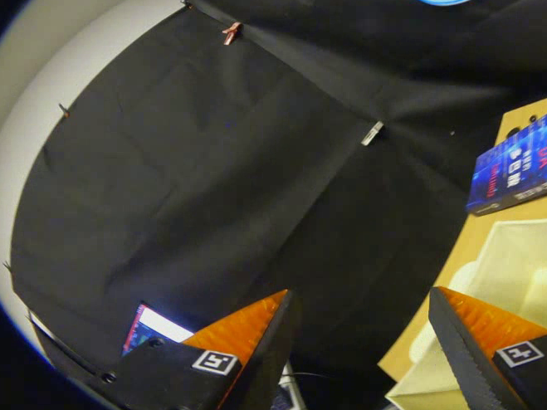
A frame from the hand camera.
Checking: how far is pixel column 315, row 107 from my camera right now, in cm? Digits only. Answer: 92.9
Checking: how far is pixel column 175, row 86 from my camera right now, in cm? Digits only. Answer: 98.9
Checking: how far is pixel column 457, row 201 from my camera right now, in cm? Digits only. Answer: 80.5
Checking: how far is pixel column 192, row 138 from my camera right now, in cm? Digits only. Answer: 94.2
